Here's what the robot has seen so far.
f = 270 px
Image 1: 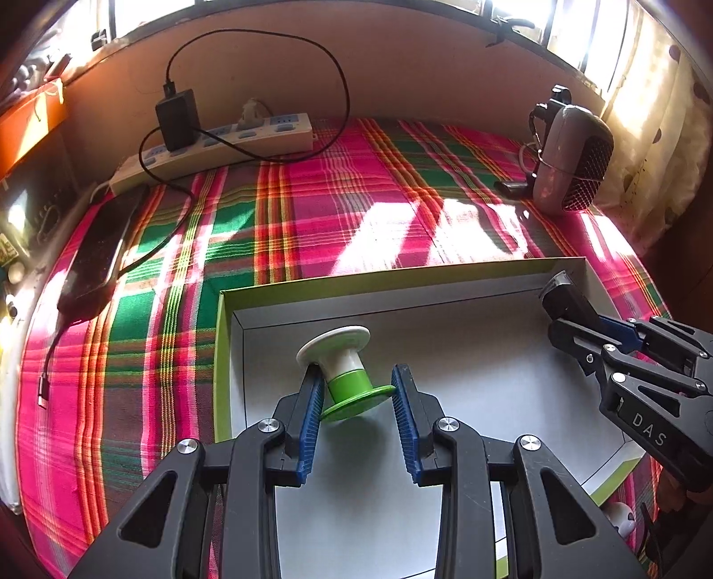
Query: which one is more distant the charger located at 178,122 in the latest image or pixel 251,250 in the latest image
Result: the charger located at 178,122 in the latest image
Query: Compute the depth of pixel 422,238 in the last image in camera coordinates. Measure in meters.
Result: 0.194 meters
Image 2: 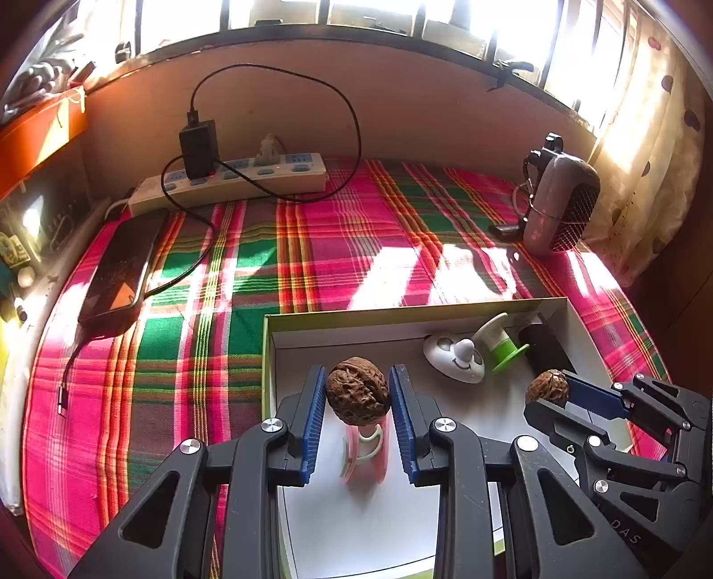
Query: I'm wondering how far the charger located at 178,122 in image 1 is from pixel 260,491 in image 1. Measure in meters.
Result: 0.334 meters
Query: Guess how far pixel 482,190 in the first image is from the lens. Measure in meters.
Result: 0.250 meters
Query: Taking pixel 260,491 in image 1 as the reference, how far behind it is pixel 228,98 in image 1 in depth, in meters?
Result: 0.218 meters
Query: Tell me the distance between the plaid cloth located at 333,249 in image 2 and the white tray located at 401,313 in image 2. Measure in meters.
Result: 0.105 meters
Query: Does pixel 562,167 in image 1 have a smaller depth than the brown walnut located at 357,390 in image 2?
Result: no
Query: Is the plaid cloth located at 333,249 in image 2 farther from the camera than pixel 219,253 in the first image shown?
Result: yes
